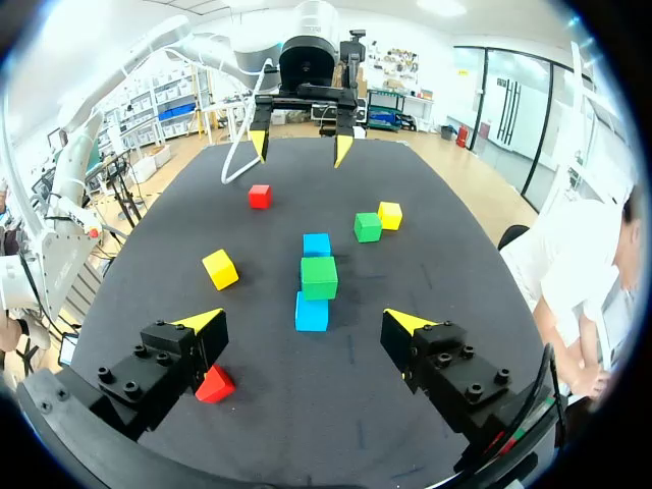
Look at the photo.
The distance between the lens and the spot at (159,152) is 240.3cm.
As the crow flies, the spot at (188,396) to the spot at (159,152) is 340.3cm.
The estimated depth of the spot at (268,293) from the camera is 23.4cm.
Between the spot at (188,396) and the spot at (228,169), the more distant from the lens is the spot at (228,169).
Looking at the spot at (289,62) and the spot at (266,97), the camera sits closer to the spot at (289,62).
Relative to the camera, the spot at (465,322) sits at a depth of 19.4cm.
